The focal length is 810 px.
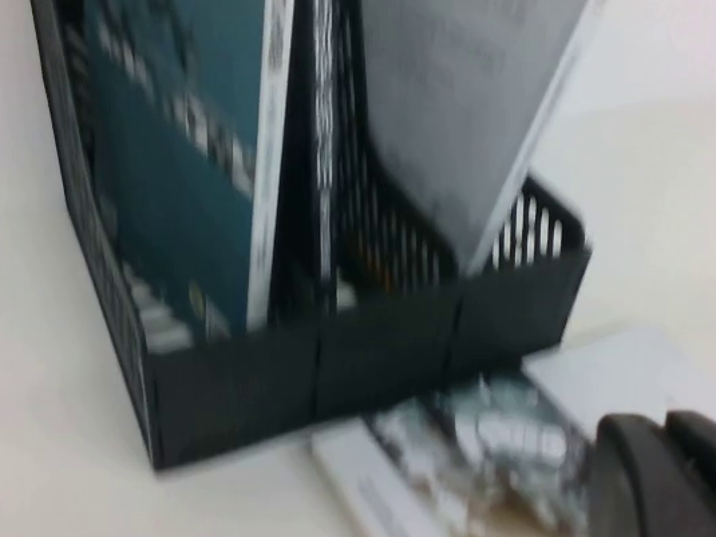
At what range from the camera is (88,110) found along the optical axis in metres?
0.505

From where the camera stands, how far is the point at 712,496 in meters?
0.088

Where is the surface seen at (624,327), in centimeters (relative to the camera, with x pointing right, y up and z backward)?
(18.8, -4.2, -58.1)

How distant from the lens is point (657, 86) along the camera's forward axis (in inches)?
29.36

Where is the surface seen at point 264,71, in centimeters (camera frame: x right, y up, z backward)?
(-3.6, 7.5, -30.9)

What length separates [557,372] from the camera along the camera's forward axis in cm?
52.1

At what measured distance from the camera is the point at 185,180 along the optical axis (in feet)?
1.335

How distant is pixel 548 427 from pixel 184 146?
260 mm

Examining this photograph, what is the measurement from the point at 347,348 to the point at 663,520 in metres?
0.324

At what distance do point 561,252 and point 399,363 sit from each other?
10.9 centimetres

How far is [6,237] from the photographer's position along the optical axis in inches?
20.05

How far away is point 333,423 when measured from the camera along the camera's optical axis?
1.458 ft

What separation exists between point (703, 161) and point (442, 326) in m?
0.498

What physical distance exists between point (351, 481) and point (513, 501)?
0.086m

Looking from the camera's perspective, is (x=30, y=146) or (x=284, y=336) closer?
(x=284, y=336)

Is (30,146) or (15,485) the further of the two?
(30,146)

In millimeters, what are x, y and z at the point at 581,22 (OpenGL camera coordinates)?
(95, 105, -350)

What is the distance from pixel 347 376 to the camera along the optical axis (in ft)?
1.380

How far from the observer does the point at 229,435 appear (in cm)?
40.9

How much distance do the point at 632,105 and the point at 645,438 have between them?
27.64 inches
